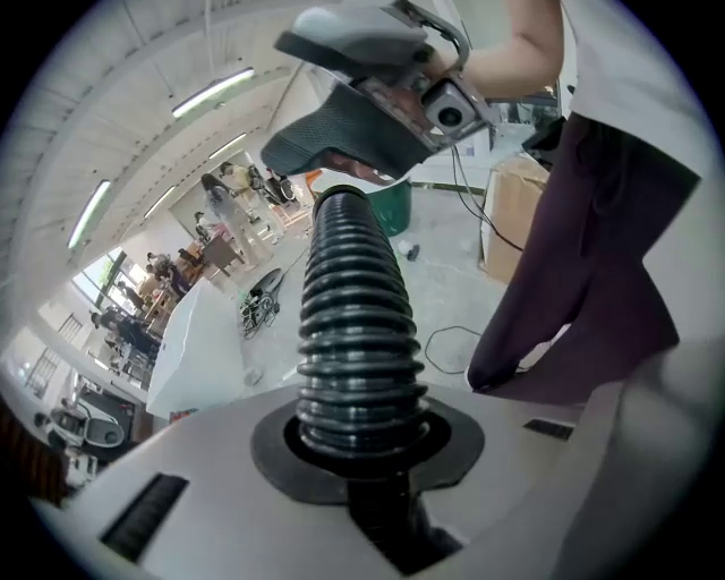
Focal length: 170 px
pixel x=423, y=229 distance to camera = 1.6 meters
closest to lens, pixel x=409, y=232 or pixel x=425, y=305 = pixel x=425, y=305
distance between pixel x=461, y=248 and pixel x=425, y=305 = 0.6 meters
